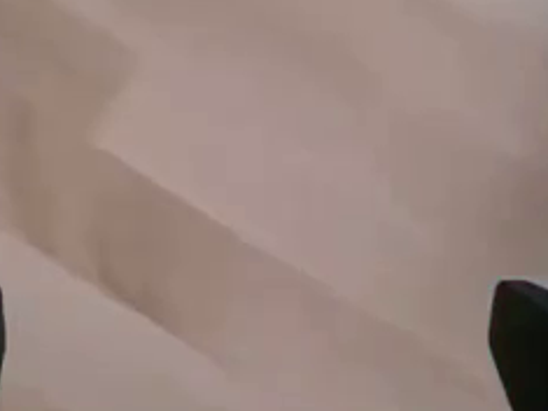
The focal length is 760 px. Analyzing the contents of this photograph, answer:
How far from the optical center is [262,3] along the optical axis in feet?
1.108

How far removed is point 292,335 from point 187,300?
0.043 meters

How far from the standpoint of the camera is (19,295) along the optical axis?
28.6 cm

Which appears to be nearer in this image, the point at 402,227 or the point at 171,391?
the point at 171,391

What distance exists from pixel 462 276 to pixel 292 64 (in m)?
0.114

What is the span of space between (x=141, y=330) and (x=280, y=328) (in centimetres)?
5.5

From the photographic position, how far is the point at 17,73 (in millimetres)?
310

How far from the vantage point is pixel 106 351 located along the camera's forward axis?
11.27 inches

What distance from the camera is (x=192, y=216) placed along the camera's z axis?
30.6 cm

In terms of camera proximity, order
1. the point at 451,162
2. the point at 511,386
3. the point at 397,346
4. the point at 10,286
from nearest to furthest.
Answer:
1. the point at 511,386
2. the point at 10,286
3. the point at 397,346
4. the point at 451,162

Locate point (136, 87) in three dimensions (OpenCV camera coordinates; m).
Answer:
(-0.059, -0.050, 0.317)

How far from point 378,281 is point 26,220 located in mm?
143

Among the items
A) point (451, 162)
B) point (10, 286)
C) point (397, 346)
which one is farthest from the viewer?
point (451, 162)

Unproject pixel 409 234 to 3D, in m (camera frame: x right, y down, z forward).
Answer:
(0.054, 0.012, 0.320)

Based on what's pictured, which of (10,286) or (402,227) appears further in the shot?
(402,227)

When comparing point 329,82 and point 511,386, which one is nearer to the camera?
point 511,386

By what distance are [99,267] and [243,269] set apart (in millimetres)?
57

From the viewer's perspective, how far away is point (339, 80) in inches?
13.14

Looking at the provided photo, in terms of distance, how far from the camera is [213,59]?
0.326 metres

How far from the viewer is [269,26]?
33.5 cm

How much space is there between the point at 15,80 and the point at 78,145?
0.040 m

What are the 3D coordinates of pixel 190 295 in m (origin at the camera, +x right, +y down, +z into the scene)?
(-0.034, 0.035, 0.298)

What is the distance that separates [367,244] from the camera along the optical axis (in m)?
0.316
